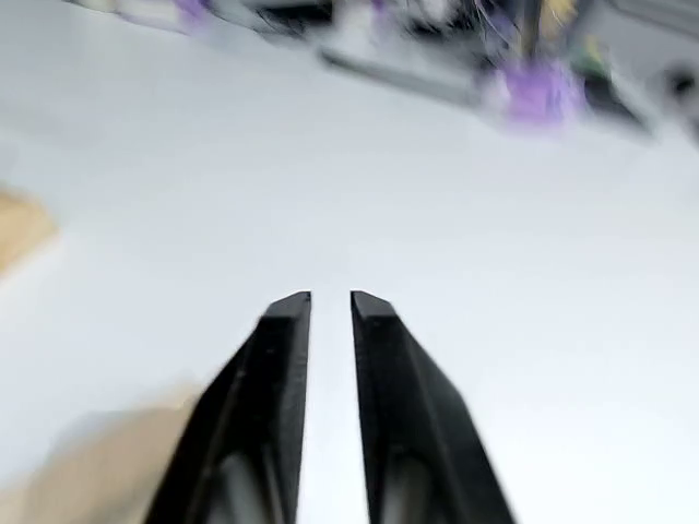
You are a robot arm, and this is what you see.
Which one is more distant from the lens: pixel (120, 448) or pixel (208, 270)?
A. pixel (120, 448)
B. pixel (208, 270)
B. pixel (208, 270)
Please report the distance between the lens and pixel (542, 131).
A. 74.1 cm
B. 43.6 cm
B. 43.6 cm
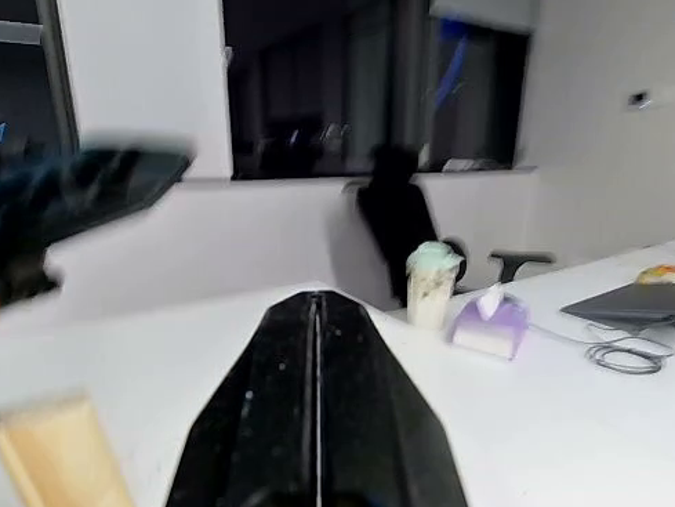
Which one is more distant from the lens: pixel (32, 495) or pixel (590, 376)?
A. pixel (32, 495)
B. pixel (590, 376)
B. pixel (590, 376)
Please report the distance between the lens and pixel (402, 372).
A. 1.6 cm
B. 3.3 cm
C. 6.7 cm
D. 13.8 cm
C. 6.7 cm
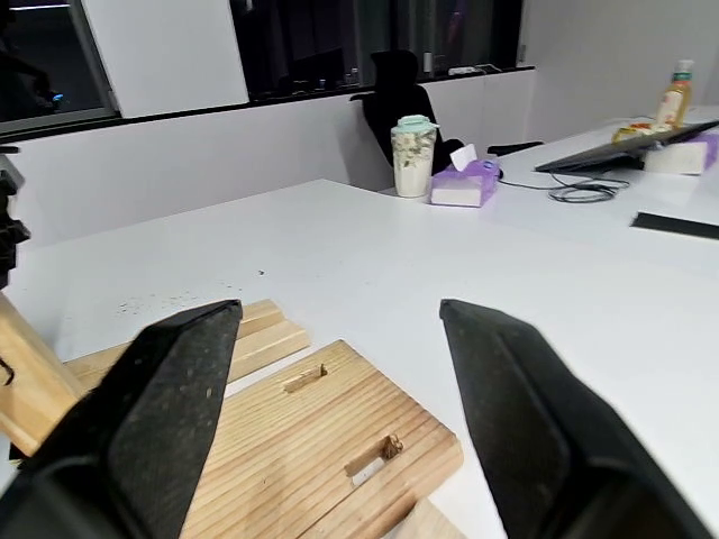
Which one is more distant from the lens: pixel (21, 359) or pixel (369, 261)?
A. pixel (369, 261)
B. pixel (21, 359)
A. pixel (369, 261)
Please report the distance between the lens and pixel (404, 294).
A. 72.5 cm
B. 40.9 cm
B. 40.9 cm
